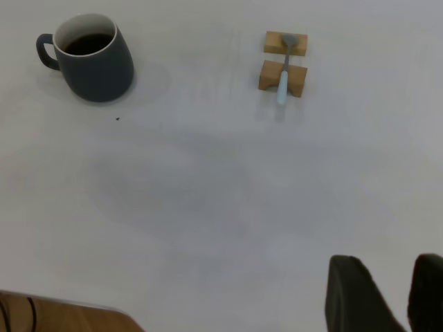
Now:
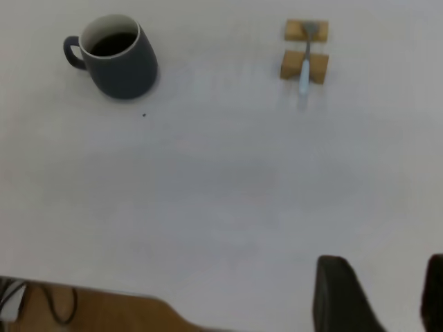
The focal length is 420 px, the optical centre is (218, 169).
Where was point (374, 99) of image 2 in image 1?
[350, 113]
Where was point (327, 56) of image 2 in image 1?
[305, 69]
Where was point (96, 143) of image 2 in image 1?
[65, 145]
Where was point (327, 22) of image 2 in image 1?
[306, 36]
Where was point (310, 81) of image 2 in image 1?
[288, 93]
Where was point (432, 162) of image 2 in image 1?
[406, 178]
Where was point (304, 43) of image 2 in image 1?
[283, 55]
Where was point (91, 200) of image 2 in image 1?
[56, 204]
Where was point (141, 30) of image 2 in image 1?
[118, 32]
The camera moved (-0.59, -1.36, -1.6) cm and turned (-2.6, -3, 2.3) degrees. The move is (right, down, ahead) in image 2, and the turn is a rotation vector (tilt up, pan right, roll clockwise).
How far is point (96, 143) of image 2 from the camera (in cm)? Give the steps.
Same point in image 1: (65, 145)
Lens distortion: small
Corrected for the turn = (65, 145) rotated by (2.6, 3, -2.3) degrees = (88, 132)
Shift in y = 132 - 143 = -11 px
Pixels from centre = 132 - 169 = -37 px
Depth = (focal length * move down - pixels from centre * move ahead) / shift = (420 * (-1.36) - (-37) * (-1.6)) / (-11) = (-571.2 - 59.2) / (-11) = -630.4 / (-11) = 57.3 cm
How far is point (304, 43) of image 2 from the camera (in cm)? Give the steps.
Same point in image 1: (283, 55)
Lens distortion: small
Corrected for the turn = (283, 55) rotated by (2.6, 3, -2.3) degrees = (302, 30)
Shift in y = 30 - 43 = -13 px
Pixels from centre = 30 - 169 = -139 px
Depth = (focal length * move down - pixels from centre * move ahead) / shift = (420 * (-1.36) - (-139) * (-1.6)) / (-13) = (-571.2 - 222.4) / (-13) = -793.6 / (-13) = 61.0 cm
